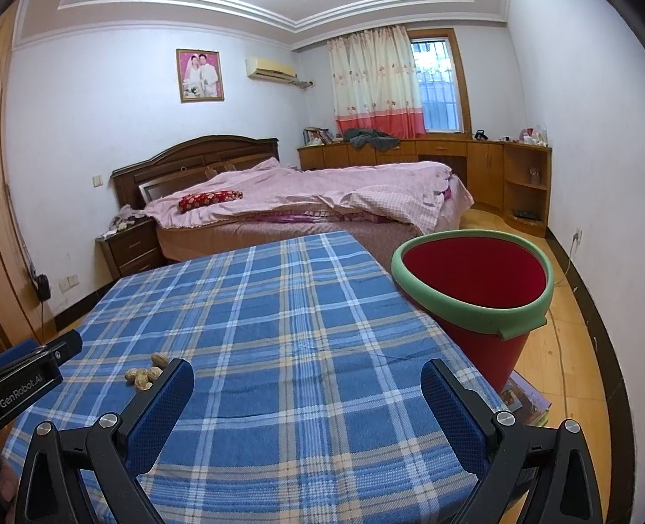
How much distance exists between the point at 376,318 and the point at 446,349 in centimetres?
9.0

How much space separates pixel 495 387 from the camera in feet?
1.07

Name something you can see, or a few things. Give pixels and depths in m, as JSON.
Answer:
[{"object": "peanuts", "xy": [146, 373], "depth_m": 0.227}]

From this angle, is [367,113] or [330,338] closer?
[330,338]

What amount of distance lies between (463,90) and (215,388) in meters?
3.79

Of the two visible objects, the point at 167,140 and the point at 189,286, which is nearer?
the point at 189,286

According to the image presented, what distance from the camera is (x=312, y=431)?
172mm

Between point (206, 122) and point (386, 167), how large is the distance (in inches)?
72.79

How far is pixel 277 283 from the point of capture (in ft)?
1.34

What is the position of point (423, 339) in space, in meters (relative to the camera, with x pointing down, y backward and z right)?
(0.075, -0.248, 0.100)

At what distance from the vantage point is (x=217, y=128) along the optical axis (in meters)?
2.51

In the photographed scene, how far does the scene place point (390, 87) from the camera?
2.95 meters

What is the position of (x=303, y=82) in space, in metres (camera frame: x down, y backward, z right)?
(-2.712, -3.455, -0.242)

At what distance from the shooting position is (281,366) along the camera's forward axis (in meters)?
0.24

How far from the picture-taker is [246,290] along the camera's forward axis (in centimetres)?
40.2

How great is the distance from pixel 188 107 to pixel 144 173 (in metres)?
0.84

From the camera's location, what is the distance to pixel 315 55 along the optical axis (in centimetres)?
325.2

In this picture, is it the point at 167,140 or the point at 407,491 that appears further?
the point at 167,140
